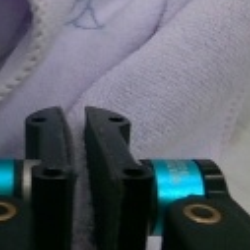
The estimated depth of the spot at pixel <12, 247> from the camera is 60mm.
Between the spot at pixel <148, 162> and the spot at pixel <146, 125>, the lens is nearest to the spot at pixel <148, 162>.
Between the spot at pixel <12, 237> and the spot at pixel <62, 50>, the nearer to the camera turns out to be the spot at pixel <12, 237>.
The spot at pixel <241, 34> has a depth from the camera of 126mm.
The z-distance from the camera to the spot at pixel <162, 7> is 147mm.
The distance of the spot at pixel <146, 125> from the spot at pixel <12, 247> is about 62mm.
